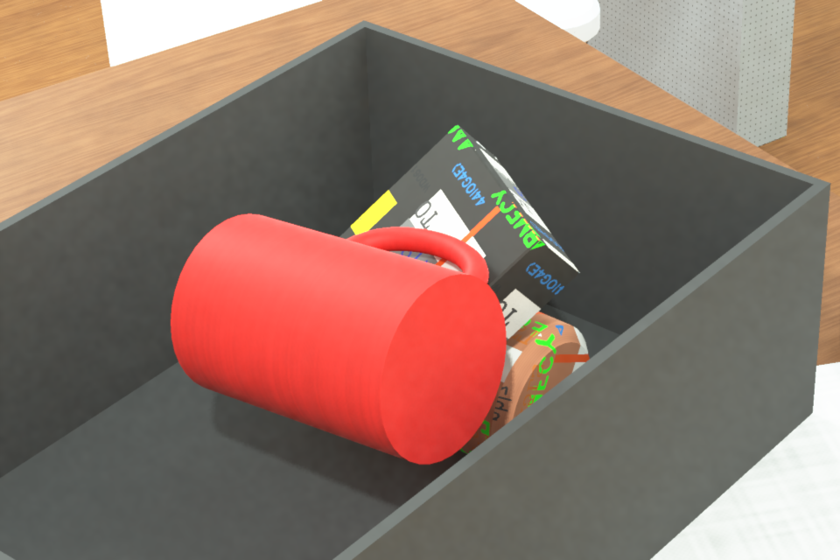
What's the range from the camera to the mug seen at (345,332) in mm?

823 millimeters.

Depth check: is pixel (238,351) in front of pixel (745,79) from the camera's point of view?

Yes.

Given 1000 millimeters, is pixel (333,287) nearer the camera than that?

Yes.

Ranking pixel (637,312) and pixel (243,76) by distance from the camera, which comes out farther?

Pixel (243,76).

